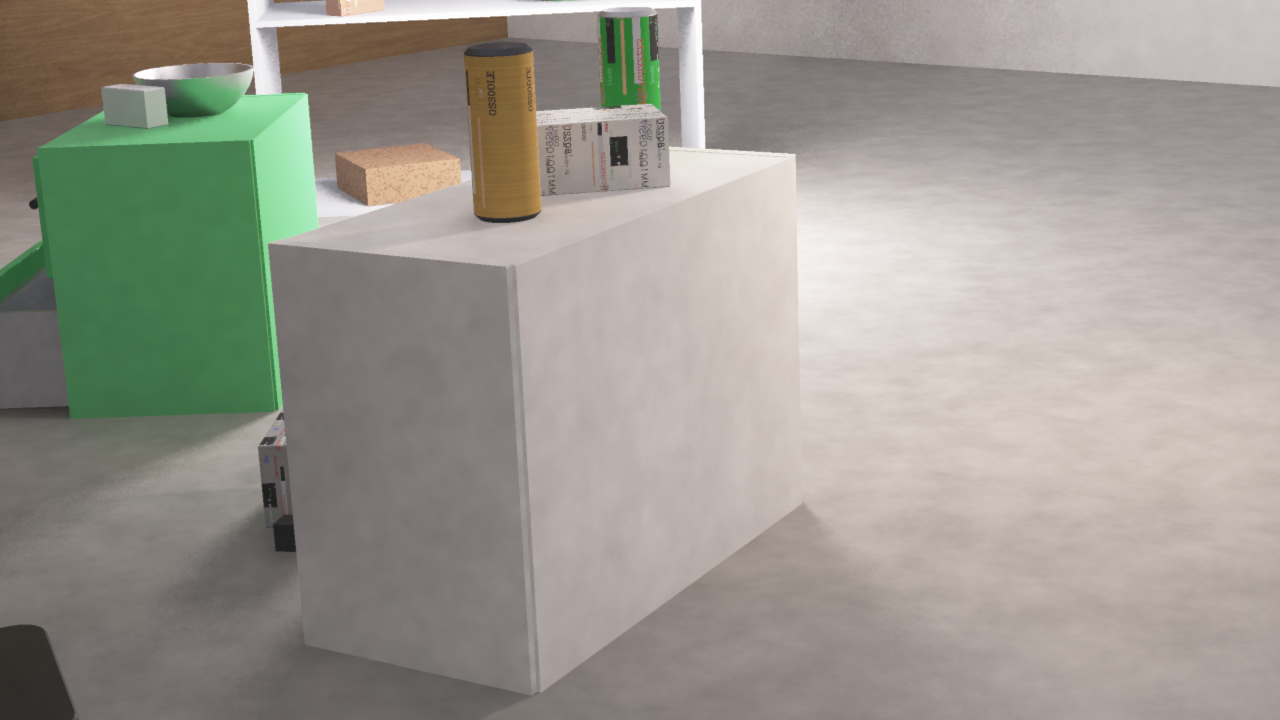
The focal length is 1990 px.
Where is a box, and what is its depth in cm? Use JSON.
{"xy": [602, 149], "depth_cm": 164.2}
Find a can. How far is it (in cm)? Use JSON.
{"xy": [502, 131], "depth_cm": 152.2}
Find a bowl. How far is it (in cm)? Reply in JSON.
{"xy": [199, 90], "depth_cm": 226.9}
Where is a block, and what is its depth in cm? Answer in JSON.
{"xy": [134, 106], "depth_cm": 224.1}
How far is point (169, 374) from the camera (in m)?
2.204
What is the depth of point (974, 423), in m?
2.075
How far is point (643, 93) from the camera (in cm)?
174.9
